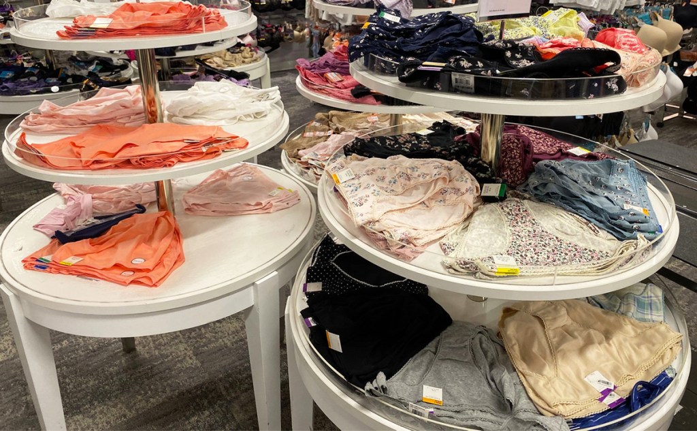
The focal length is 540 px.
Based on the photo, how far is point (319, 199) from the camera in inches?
58.0

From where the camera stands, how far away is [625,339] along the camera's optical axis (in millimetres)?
1332

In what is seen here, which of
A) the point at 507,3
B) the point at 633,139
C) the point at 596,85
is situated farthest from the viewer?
the point at 633,139

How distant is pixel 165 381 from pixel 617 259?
1742mm

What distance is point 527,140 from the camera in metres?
1.56

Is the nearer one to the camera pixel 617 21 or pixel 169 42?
pixel 169 42

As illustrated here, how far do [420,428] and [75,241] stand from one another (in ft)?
3.95

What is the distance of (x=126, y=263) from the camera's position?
1567 millimetres

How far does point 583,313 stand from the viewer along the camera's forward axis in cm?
144

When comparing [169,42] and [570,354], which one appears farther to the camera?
[169,42]

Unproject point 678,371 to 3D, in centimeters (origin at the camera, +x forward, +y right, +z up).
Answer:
(125, 77, -36)

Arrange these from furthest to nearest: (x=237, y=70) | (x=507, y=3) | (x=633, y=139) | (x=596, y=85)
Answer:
1. (x=237, y=70)
2. (x=633, y=139)
3. (x=507, y=3)
4. (x=596, y=85)

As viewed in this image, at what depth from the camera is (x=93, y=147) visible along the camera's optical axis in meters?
1.55

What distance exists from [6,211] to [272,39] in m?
3.26

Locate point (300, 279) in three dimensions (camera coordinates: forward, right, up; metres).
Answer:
(1.60, -0.14, -0.19)

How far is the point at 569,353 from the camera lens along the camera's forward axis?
1294 millimetres

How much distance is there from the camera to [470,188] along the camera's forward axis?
54.4 inches

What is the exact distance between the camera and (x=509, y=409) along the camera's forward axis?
117 cm

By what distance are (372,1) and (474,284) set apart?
2.05 m

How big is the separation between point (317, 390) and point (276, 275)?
1.35ft

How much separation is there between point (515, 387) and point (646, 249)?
42 cm

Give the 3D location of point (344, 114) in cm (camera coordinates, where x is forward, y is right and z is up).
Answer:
(298, -2, 56)

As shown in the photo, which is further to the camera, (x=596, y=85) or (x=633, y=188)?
(x=633, y=188)
